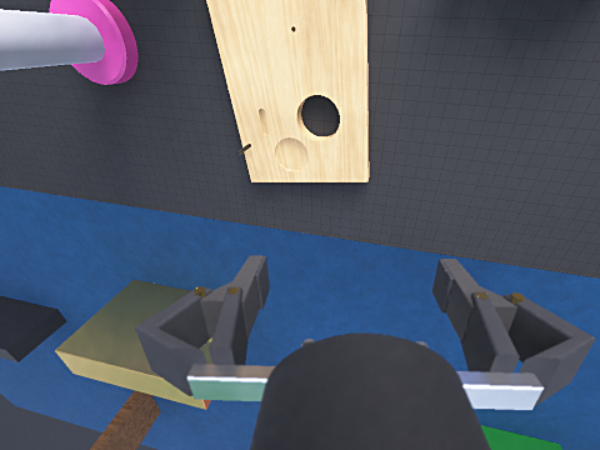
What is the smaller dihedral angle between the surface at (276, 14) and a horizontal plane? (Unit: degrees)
0 degrees
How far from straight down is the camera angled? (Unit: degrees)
37 degrees
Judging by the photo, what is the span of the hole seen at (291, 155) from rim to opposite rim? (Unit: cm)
4.1 cm
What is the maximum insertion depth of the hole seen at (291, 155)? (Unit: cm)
0.4 cm
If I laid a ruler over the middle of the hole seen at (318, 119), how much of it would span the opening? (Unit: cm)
4.8 cm
